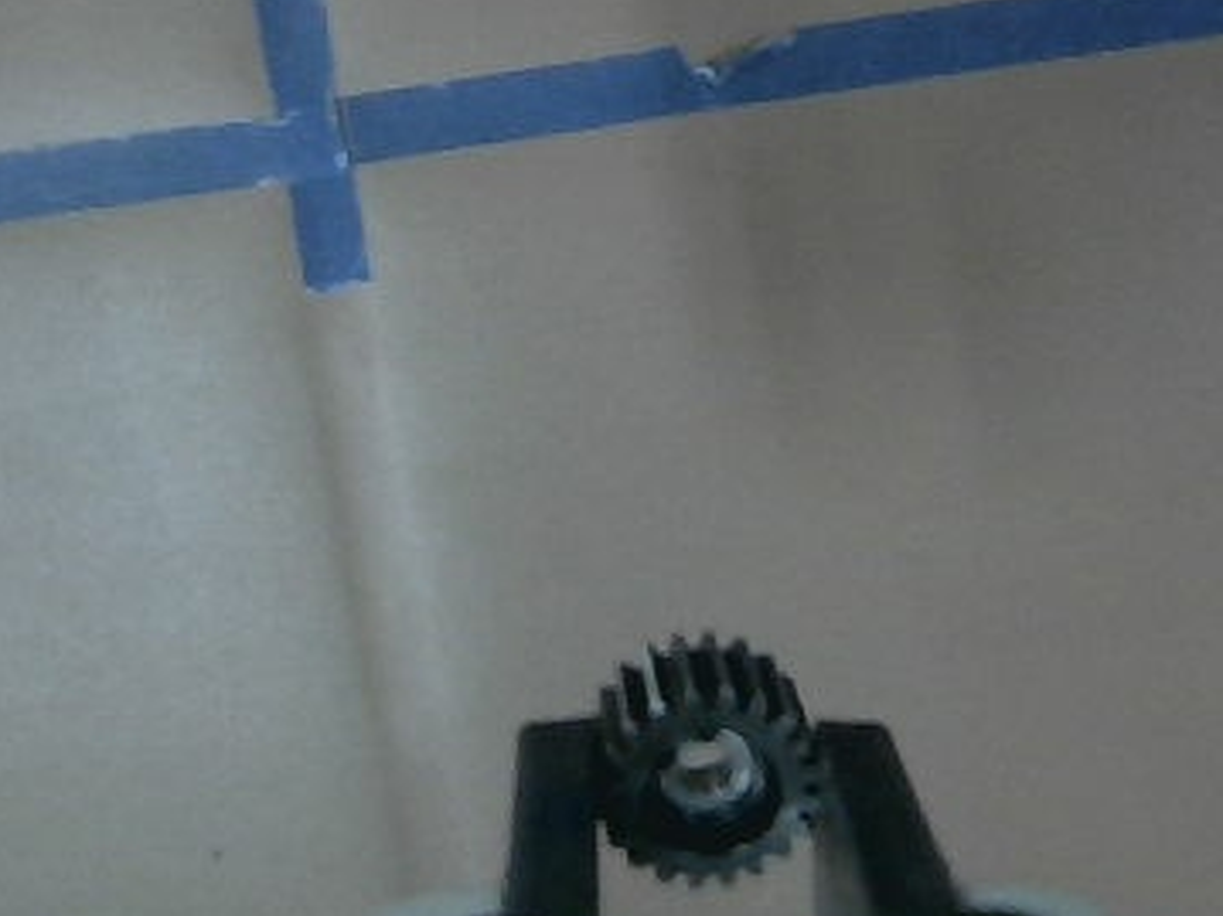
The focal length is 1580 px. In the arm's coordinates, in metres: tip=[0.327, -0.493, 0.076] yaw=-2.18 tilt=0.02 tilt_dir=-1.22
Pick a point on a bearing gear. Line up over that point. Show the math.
Bearing gear: pixel (696, 750)
Going straight down, the gripper lands at: (702, 822)
Offset right in the image ≈ -0.001 m
Offset up in the image ≈ 0.012 m
Image right, in the arm's axes = (cos(yaw), sin(yaw)) = (cos(-2.18), sin(-2.18)) = (-0.572, -0.820)
Image up, in the arm's axes = (-sin(yaw), cos(yaw)) = (0.820, -0.572)
Move = offset right × image right + offset up × image up = -0.001 × (-0.572, -0.820) + 0.012 × (0.820, -0.572) = (0.010, -0.006) m
New position = tip + move = (0.327, -0.493) + (0.010, -0.006) = (0.337, -0.499) m
Length of the move = √(0.010² + (-0.006)²) = 0.012 m
Lined up to begin with (within 0.02 m)? 0.012 < 0.02, so yes
